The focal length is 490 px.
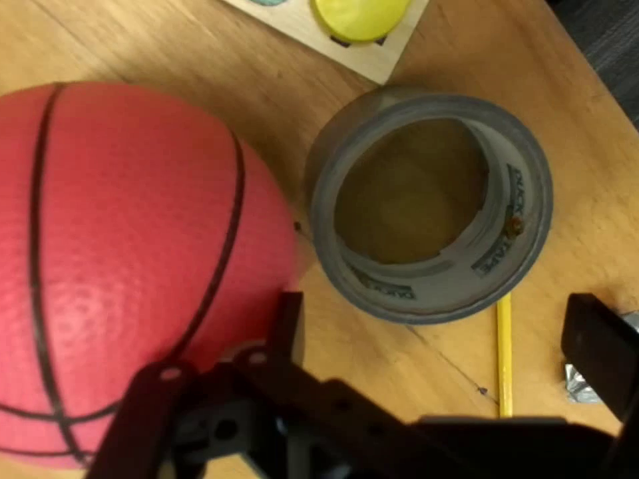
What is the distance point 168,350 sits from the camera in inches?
4.71

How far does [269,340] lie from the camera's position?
12.7 centimetres

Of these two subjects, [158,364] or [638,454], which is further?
[158,364]

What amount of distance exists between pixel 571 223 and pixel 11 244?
0.229 metres

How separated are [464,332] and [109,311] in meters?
0.190

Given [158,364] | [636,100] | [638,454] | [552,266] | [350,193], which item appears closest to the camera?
[638,454]

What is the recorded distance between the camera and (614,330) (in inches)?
5.09

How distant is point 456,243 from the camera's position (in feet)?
0.760

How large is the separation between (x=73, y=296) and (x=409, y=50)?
15.8 centimetres

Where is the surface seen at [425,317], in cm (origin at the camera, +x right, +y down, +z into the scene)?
(4.2, 3.1, 19.2)

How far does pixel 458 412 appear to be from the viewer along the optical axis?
0.271 metres

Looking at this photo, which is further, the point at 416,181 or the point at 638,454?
the point at 416,181

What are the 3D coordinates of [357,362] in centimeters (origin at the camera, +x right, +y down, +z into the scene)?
(2.0, 6.5, 25.4)

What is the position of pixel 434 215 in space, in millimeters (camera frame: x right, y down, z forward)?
(55, -11, 228)

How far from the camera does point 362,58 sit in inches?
7.53

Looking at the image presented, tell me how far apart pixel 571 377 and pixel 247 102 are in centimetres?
22.1

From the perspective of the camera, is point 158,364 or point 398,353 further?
point 398,353

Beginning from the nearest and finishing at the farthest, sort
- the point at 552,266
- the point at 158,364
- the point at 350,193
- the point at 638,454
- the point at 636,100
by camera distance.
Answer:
1. the point at 638,454
2. the point at 158,364
3. the point at 350,193
4. the point at 552,266
5. the point at 636,100

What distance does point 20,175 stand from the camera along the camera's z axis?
0.114 meters

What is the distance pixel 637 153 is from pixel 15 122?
0.248m

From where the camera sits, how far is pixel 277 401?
0.097 metres

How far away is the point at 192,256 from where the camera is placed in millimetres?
123
